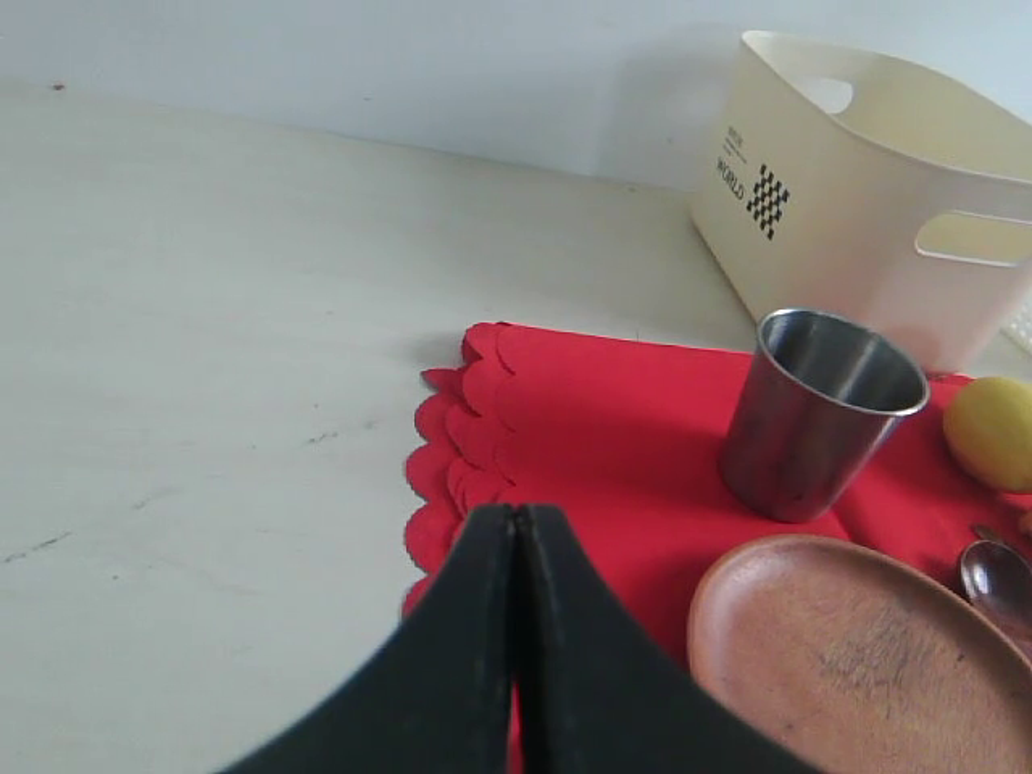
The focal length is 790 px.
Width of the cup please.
6.5 centimetres
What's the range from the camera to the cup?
33.0 centimetres
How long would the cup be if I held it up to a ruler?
9.8 centimetres
